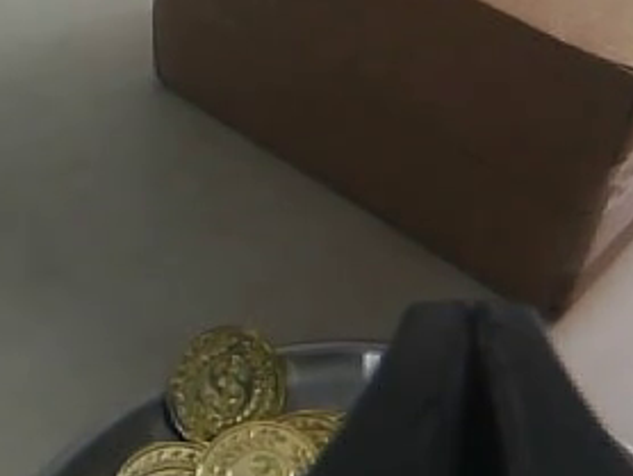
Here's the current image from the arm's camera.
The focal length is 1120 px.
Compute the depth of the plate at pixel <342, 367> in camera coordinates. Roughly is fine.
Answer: The plate at pixel <342, 367> sits about 35 cm away.
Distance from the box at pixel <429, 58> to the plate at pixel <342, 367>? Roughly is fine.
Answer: 10 cm
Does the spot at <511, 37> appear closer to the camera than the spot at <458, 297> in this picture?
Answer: yes
